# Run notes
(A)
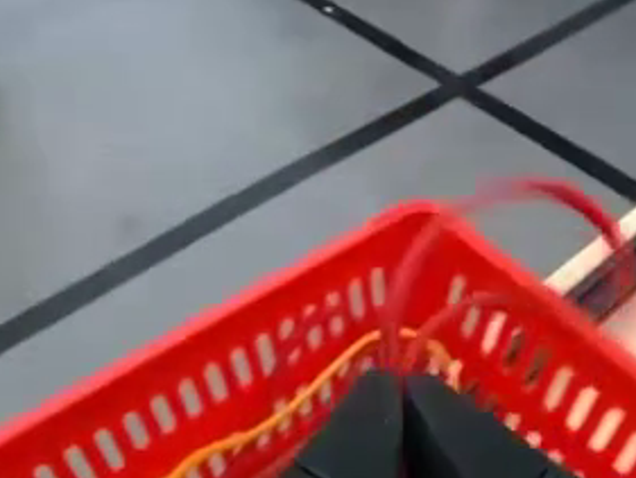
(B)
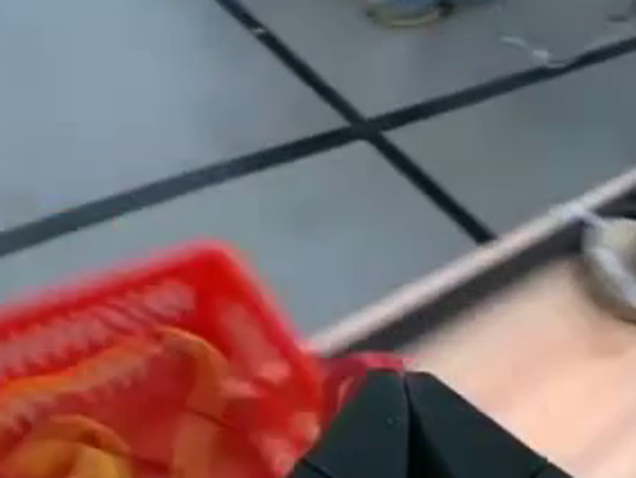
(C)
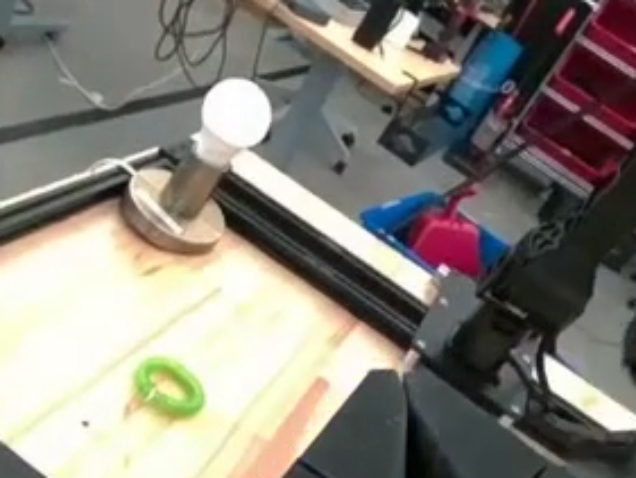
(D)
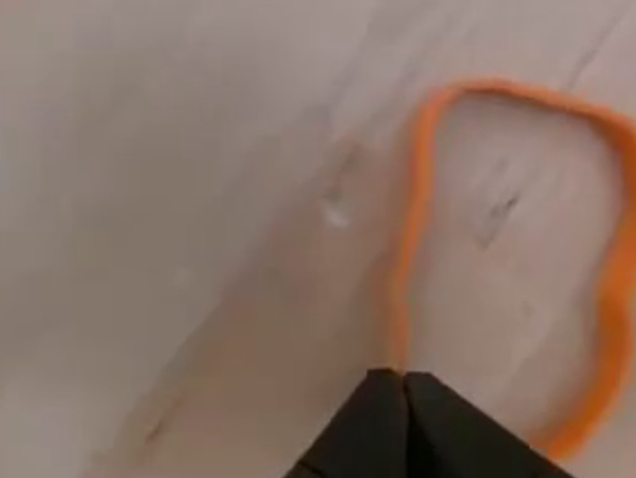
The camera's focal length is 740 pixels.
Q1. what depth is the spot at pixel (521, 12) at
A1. Around 11 cm.

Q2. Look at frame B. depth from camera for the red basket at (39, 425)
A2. Estimated at 25 cm.

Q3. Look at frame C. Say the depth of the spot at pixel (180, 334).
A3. 57 cm.

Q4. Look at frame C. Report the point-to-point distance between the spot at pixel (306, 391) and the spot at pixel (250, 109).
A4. Approximately 24 cm.

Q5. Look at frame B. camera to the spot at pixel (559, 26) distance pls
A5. Close to 284 cm.

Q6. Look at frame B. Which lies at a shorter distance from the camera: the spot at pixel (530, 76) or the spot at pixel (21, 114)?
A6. The spot at pixel (21, 114).

